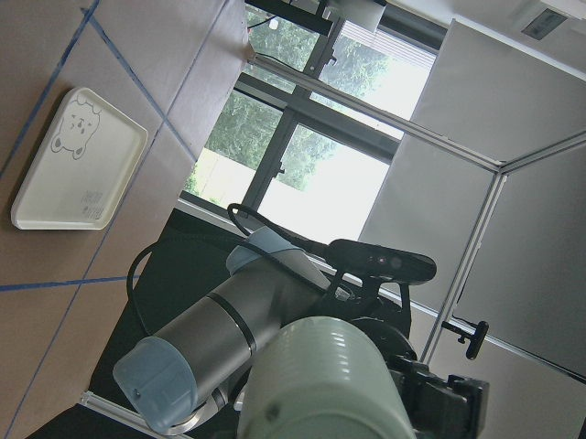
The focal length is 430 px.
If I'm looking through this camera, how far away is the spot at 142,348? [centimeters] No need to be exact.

That's 37 cm.

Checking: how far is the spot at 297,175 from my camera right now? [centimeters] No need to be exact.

285 cm, roughly.

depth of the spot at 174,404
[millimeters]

It's roughly 348 mm from the lens.

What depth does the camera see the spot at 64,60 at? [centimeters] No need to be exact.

55 cm, roughly.

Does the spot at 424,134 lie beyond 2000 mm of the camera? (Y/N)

N

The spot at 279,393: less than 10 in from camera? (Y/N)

Y

